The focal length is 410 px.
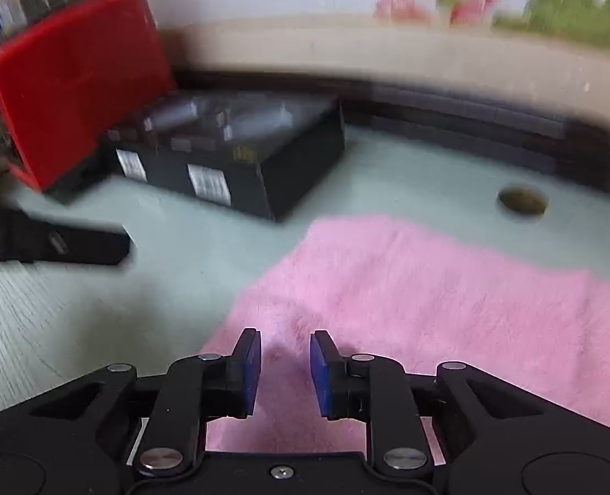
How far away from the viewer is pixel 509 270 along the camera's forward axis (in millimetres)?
194

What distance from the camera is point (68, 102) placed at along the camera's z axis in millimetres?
315

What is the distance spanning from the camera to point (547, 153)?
0.809 ft

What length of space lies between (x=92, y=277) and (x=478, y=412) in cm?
27.0

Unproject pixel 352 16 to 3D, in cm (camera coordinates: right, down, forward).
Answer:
(4.0, -18.6, 29.7)

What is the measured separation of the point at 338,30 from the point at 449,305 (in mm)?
246

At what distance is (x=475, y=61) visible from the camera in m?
0.255

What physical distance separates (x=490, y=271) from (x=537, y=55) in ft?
0.507

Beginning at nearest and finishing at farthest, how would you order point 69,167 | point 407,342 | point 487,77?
1. point 407,342
2. point 487,77
3. point 69,167

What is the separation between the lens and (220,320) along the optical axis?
22.1cm

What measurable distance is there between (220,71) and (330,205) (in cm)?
23.2

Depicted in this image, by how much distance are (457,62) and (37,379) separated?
1.148 feet

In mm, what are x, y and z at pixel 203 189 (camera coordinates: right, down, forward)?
(-72, -41, 288)

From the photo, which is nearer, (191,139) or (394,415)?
(394,415)

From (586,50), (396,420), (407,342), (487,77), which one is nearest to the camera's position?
(396,420)

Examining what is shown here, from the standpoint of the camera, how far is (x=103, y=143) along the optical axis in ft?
1.134

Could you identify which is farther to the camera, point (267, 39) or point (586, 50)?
point (267, 39)

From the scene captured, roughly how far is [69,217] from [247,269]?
8.14 inches

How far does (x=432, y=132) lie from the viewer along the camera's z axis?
30.1cm

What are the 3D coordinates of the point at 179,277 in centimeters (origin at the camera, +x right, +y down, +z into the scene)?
(-7.8, 1.9, 25.3)

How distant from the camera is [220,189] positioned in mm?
277

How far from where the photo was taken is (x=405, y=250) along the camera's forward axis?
218 millimetres
